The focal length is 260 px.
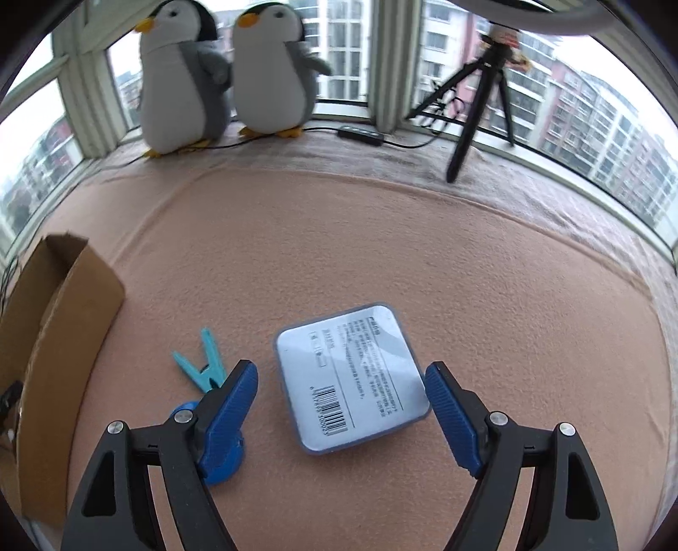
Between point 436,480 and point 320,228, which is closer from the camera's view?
point 436,480

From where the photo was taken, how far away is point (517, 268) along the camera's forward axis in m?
0.194

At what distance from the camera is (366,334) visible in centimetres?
13.1

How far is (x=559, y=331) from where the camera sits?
0.160 meters

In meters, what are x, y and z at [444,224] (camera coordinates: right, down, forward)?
(0.096, -0.064, 0.220)

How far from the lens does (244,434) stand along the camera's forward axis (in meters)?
0.126

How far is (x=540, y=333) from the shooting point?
0.524 feet

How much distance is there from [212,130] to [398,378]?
417 millimetres

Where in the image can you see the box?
(55, 339)

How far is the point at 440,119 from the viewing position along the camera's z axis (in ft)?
1.055

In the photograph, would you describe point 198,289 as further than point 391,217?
No

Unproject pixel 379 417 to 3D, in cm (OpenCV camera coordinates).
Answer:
(1.8, 5.6, 10.9)

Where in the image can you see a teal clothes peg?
[212,374]

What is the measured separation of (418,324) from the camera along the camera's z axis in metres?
0.166

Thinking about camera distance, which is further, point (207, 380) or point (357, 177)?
point (357, 177)

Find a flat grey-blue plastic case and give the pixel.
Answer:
(351, 377)

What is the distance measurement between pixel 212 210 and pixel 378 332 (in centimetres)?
20.6

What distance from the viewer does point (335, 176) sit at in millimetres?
257

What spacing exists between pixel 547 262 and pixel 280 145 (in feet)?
1.149

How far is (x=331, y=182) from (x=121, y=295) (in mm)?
229
